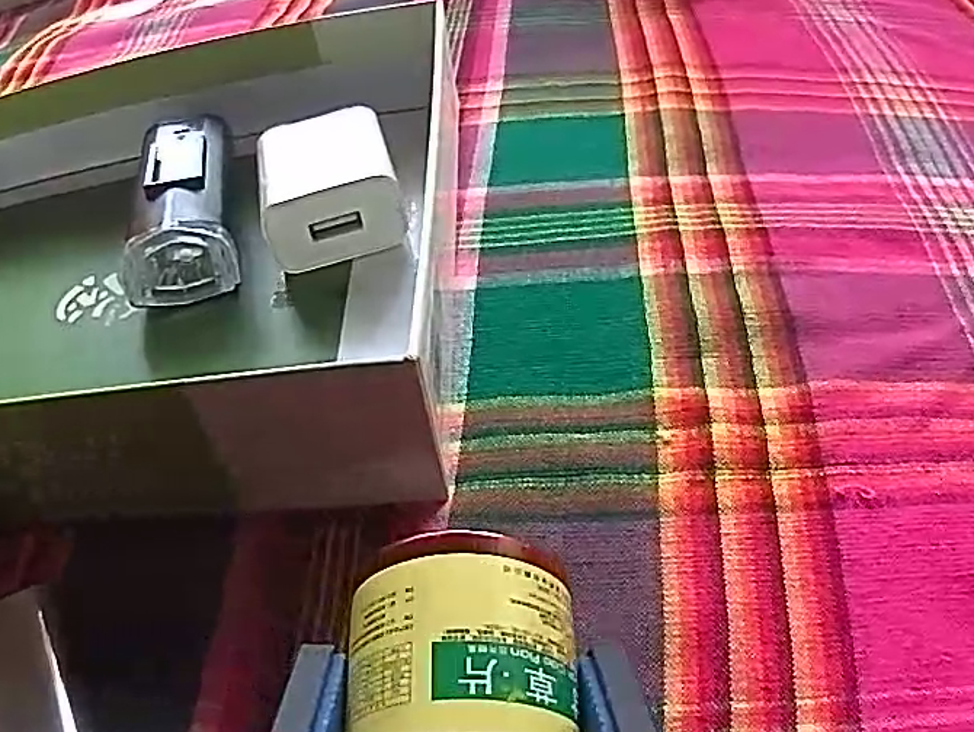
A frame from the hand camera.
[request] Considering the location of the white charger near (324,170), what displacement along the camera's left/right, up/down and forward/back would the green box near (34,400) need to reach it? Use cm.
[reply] 4.2 right / 5.5 up / 5.6 forward
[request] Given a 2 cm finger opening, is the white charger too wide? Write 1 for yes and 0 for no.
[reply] 1
